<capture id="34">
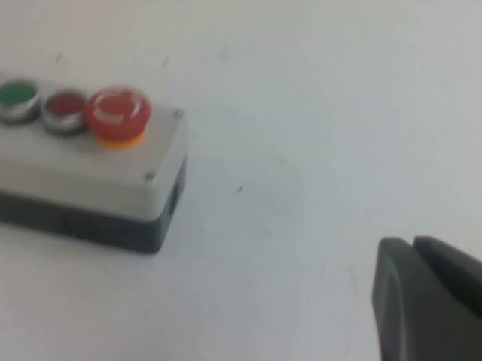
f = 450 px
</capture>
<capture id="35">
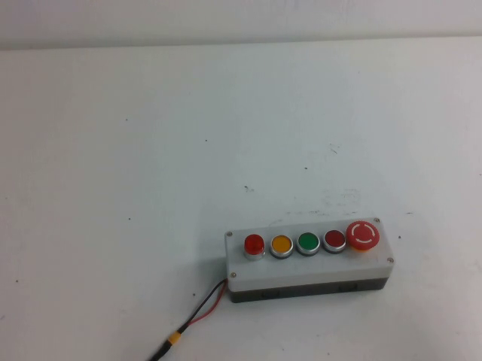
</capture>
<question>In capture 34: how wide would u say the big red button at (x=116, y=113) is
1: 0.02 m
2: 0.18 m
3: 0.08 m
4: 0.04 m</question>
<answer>4</answer>
